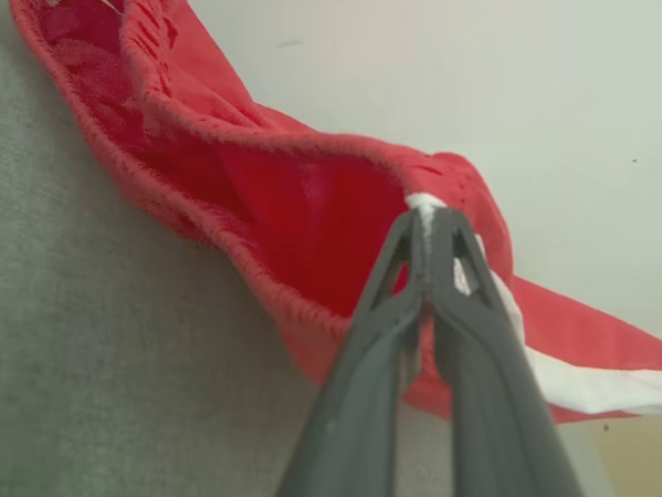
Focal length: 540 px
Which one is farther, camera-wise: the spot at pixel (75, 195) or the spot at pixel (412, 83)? spot at pixel (412, 83)
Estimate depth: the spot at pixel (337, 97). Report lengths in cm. 43.7
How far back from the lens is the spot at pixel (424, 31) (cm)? 40.2
